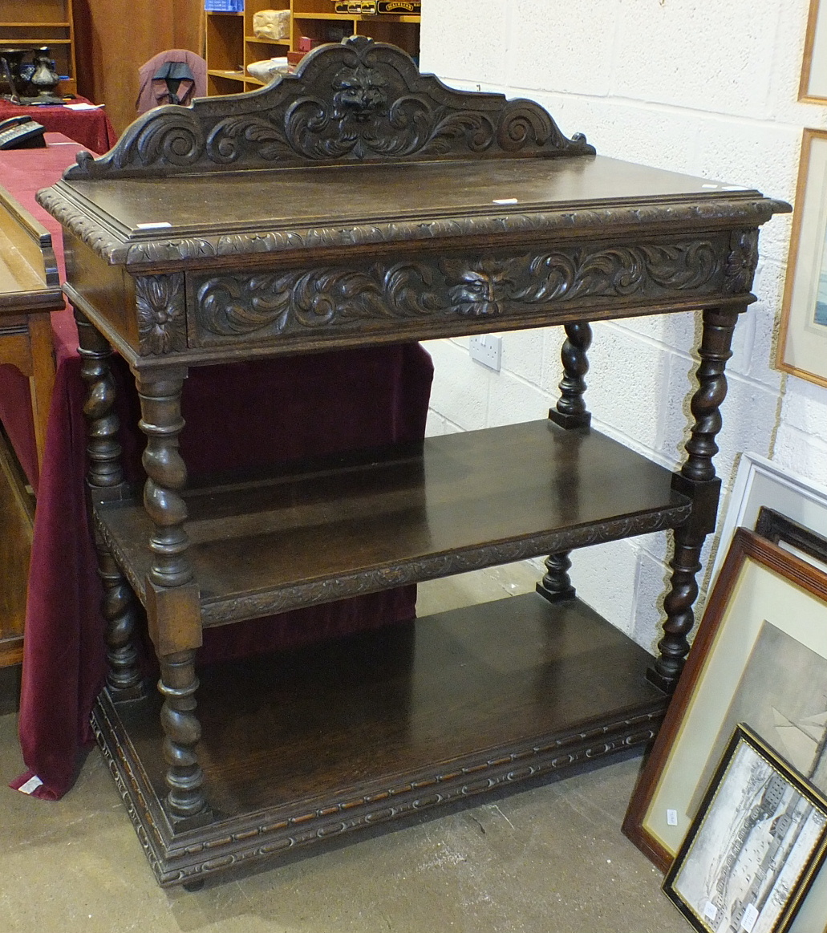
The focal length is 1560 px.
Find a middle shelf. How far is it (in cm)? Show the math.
Location: (399, 518)
Opposite edges: (119, 560), (670, 476)
Span in pixels = √((670 − 119)² + (560 − 476)²) = 557 px
Real span ≈ 92.8 cm
Depth = focal length × real span ÷ span in pixels = 1560 × 92.8 ÷ 557 = 259.9 cm
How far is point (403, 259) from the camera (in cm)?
223.5
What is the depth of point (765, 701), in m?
2.525
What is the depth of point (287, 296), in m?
2.186
